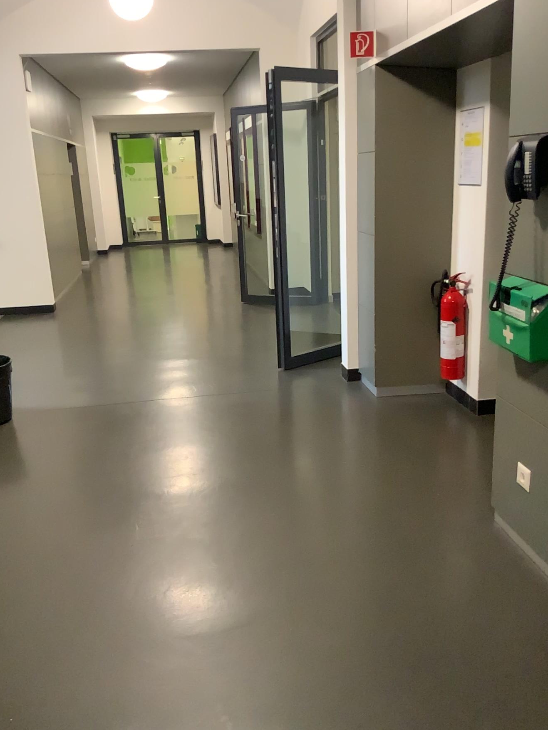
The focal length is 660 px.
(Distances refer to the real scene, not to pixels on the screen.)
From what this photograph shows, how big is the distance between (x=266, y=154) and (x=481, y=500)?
2.94 metres

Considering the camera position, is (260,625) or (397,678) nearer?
(397,678)

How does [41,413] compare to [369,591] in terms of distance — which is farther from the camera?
[41,413]

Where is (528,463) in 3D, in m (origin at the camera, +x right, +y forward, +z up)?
(0.95, 2.50, -0.37)

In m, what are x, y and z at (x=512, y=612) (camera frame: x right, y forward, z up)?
(0.82, 2.32, -0.86)

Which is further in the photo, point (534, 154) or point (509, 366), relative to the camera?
point (509, 366)

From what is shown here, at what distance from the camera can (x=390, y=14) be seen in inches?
137

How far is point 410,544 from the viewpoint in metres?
2.75

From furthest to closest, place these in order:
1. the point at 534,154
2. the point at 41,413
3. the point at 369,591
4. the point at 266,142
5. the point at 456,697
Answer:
the point at 266,142
the point at 41,413
the point at 369,591
the point at 534,154
the point at 456,697

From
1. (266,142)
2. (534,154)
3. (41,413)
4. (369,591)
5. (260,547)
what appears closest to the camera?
(534,154)

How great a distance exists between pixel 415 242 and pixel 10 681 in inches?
128

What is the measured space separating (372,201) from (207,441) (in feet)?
5.90

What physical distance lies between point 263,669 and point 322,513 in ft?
3.25

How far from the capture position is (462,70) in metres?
3.79

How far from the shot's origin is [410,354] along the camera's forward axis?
4.41 metres

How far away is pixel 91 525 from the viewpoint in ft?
9.79

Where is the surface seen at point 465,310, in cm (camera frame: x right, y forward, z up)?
(119, 412, 34)

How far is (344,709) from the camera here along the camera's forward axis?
1.95m

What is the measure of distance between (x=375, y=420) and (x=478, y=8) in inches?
92.7

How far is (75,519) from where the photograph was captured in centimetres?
304

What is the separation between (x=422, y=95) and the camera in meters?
3.95

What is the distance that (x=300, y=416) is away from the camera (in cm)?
420

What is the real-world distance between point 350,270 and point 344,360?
2.44 ft
